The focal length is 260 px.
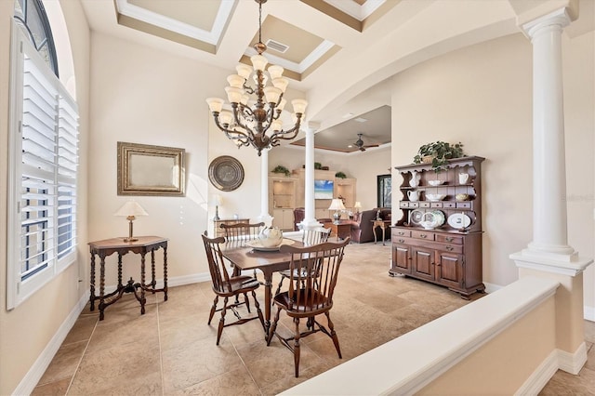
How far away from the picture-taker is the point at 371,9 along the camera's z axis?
3004 millimetres

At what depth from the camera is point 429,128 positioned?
14.0 feet

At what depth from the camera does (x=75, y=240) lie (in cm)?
273

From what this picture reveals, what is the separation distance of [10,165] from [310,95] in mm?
4228

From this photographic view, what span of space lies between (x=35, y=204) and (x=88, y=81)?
1938mm

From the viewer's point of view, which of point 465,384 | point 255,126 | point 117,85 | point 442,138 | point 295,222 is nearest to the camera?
point 465,384

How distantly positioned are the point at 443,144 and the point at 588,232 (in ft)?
6.08

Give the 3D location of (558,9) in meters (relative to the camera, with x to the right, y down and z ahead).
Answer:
(2.01, -1.45, 2.01)

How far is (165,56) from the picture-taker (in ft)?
12.2

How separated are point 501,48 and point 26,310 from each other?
5518 mm

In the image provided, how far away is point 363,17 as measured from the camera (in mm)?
3115

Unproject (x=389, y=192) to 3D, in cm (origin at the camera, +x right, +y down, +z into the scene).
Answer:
(354, -20, 1006)

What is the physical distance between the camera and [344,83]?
3.93 m

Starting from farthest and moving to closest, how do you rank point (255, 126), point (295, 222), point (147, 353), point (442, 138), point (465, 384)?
point (295, 222) → point (442, 138) → point (255, 126) → point (147, 353) → point (465, 384)

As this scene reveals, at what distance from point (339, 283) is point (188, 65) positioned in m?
3.99

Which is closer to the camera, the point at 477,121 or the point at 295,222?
the point at 477,121

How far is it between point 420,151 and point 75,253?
4.74 m

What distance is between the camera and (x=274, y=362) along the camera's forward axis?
204cm

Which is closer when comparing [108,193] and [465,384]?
[465,384]

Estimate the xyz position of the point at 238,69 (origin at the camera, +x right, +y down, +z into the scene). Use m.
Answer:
(-0.59, -1.29, 2.61)

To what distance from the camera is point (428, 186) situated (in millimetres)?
4098

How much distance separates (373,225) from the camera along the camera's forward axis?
7973mm

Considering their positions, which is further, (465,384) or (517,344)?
(517,344)
